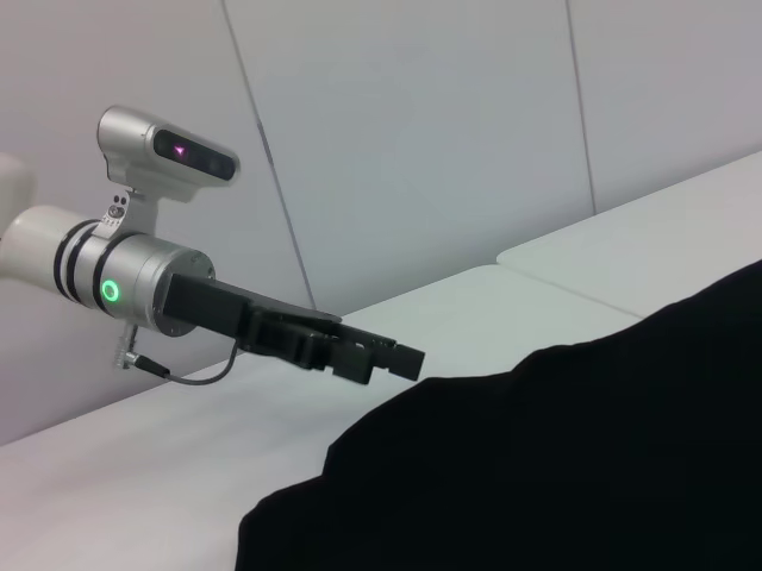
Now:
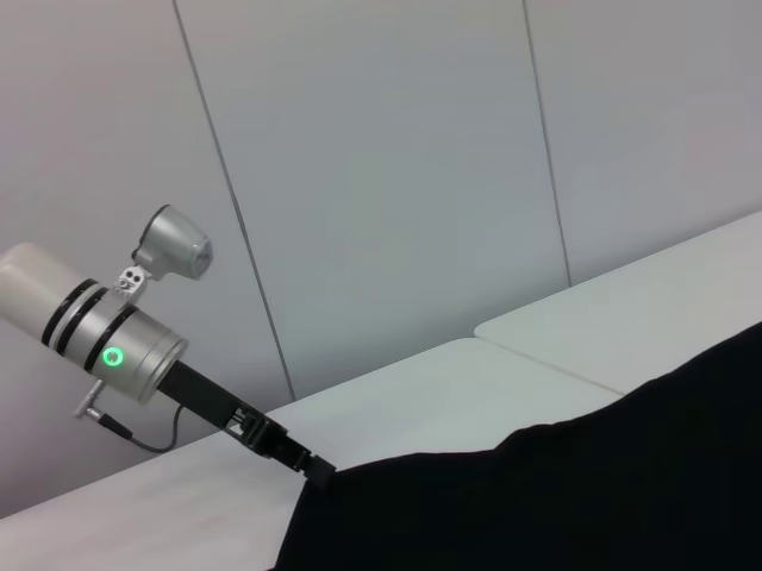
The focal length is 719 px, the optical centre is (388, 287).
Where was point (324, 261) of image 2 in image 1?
[348, 187]
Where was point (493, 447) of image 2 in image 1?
[510, 369]
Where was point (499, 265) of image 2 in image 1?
[523, 193]
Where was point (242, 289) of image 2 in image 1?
[268, 215]
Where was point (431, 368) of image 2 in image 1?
[453, 293]
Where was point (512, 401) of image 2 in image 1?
[532, 324]
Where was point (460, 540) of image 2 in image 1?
[477, 450]
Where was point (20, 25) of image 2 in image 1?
out of view
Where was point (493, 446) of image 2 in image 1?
[510, 368]
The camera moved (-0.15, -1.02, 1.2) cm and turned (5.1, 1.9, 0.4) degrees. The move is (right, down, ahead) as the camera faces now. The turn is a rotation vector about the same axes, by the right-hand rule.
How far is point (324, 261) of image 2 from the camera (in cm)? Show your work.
In image 1: (348, 187)
Lens distortion: small
With the camera's turn undone = (348, 187) rotated by (-5.1, -1.9, -0.4) degrees = (324, 252)
Disparity in y = 252 - 261 = -9 px, too small to triangulate
Depth ~ 82.5 cm
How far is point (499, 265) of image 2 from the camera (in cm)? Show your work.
In image 1: (523, 193)
Lens distortion: small
With the camera's turn undone = (523, 193) rotated by (-5.1, -1.9, -0.4) degrees = (497, 257)
Disparity in y = 257 - 265 = -8 px, too small to triangulate
Depth ~ 90.2 cm
